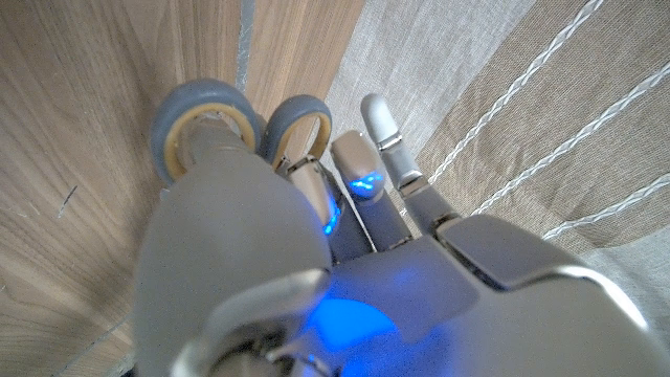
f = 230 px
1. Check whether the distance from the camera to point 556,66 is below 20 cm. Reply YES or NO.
NO
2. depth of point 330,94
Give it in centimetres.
53.8 cm
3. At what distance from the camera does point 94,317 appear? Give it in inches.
14.9 in
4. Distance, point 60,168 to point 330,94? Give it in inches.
17.8 in
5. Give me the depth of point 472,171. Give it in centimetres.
44.2 cm
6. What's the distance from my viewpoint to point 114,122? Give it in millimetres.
207 mm
